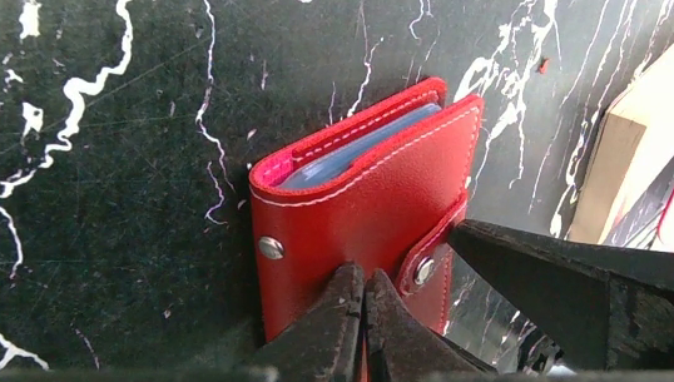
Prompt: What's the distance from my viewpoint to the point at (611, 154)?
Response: Around 31 centimetres.

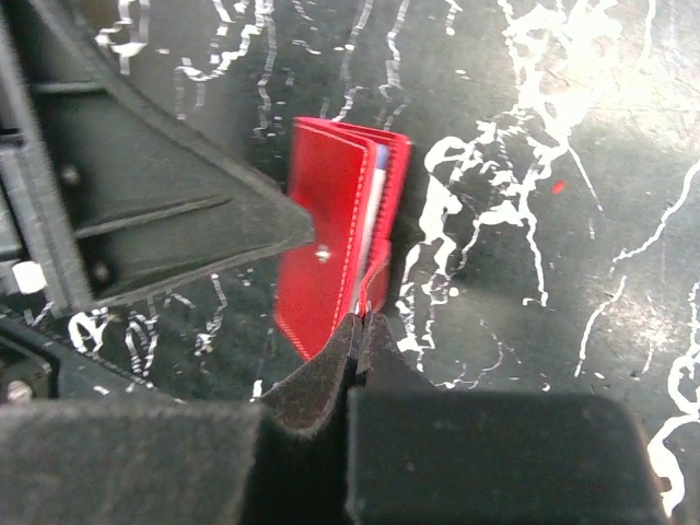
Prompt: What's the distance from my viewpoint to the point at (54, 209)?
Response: Around 14 centimetres.

